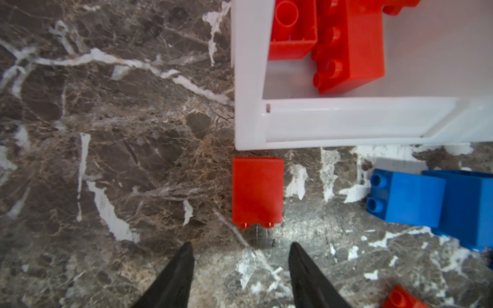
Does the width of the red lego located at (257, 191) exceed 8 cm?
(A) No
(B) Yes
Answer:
A
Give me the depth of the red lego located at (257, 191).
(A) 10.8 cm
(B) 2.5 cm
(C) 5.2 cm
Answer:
A
